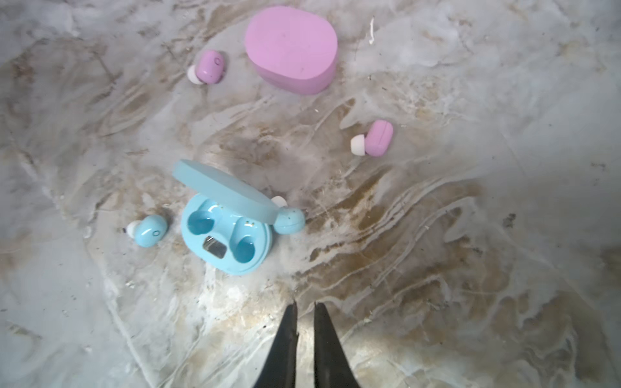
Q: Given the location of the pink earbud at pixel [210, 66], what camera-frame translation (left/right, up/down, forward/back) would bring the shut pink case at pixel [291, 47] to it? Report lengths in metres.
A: 0.057 meters to the left, then 0.000 meters down, then 0.020 meters forward.
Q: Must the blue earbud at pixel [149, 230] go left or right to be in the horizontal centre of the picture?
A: Right.
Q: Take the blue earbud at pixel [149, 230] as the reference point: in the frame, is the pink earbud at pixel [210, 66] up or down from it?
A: Up.
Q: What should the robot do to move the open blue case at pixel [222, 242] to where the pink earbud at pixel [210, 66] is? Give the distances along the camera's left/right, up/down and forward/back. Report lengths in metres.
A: 0.015 meters to the left, then 0.109 meters up, then 0.019 meters forward.
